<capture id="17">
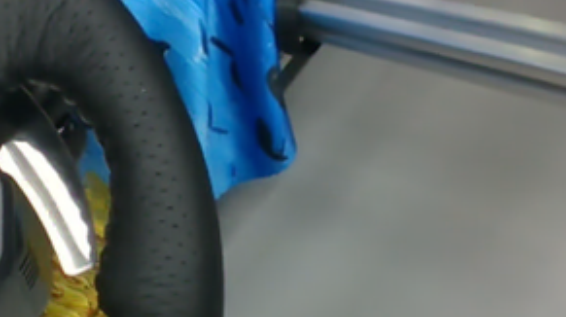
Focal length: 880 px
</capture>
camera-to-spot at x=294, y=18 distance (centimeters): 54.9
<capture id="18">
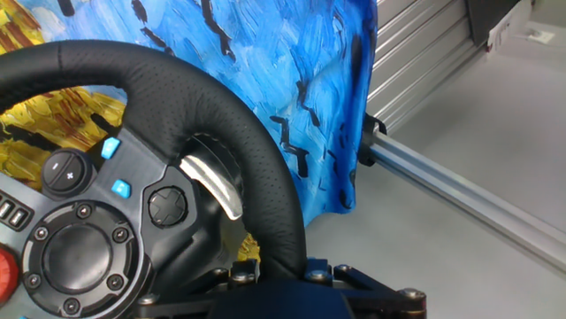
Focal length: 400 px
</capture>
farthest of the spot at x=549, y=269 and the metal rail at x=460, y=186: metal rail at x=460, y=186
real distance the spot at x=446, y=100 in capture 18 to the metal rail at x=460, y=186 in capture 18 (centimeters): 55.5
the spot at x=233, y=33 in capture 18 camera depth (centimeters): 39.8
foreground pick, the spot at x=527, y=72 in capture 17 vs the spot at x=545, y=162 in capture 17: spot at x=527, y=72 in capture 17
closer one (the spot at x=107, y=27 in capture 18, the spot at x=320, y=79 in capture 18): spot at x=107, y=27 in capture 18
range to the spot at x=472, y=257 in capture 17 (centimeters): 70.0
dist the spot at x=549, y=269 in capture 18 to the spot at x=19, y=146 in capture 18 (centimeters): 51.3
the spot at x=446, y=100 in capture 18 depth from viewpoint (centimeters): 96.4
